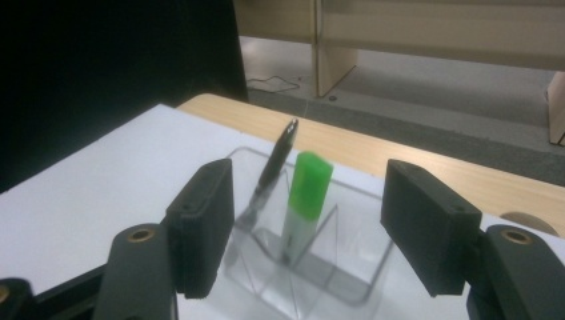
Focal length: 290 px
Answer this for the image: the green marker closer to the camera than point (x=412, y=106)?
=> yes
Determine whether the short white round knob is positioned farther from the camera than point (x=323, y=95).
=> I'd need a view that shows the short white round knob, and this one doesn't.
Is point (x=52, y=283) farther from the camera than point (x=55, y=174), or is it the other way around? Reply in plain English.
=> Between point (x=52, y=283) and point (x=55, y=174), the greater distance from the camera belongs to point (x=55, y=174).
What's the z-distance of point (x=49, y=286) from the camera? Reply in plain English.
=> Point (x=49, y=286) is at a depth of 26.5 cm.
Point to the leaning pen.
=> (x=269, y=171)
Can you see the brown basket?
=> no
